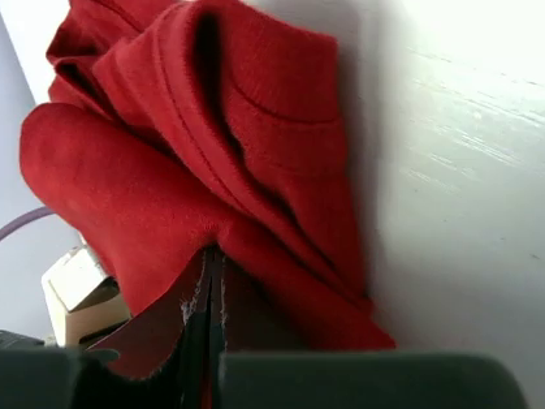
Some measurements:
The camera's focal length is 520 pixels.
Q1. How far is the spot at x=156, y=166 from me, looking through this camera?
A1. ~15.6 centimetres.

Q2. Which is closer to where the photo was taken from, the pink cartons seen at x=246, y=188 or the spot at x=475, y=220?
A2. I can't see the pink cartons here.

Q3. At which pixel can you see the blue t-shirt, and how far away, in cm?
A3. I don't see a blue t-shirt.

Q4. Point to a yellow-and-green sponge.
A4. I don't see any yellow-and-green sponge in this image.

Q5. Locate the cloth and estimate the distance from the camera (cm).
A5. x=207, y=149, 12.5 centimetres

